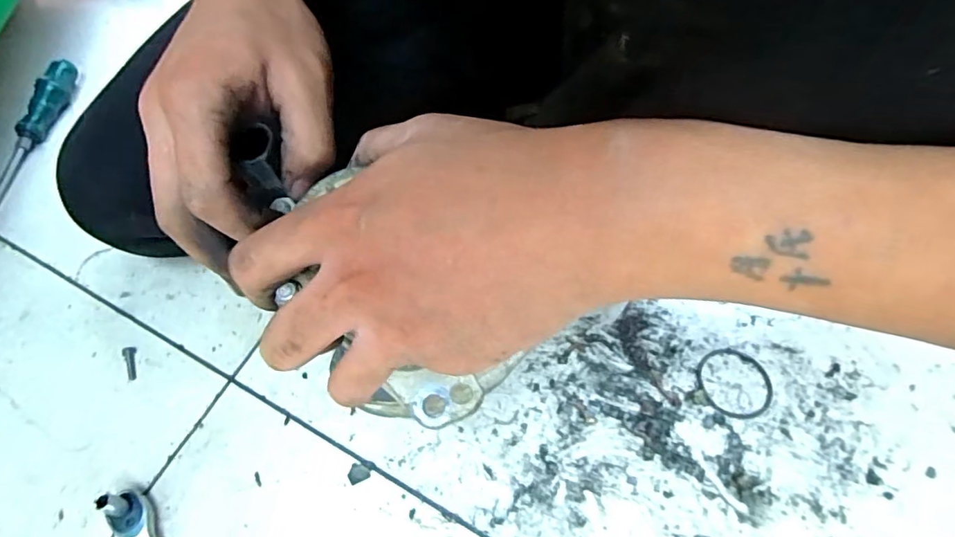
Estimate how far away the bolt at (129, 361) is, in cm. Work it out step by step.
Edge pixels: (129, 346), (129, 381)
Physical span ≈ 2.9 cm
Span in the image = 381 - 346 = 35 px
Focal length ≈ 510 px
Distance from the camera = focal length · physical span / span in the image = 510 · 2.9 / 35 = 42.3 cm
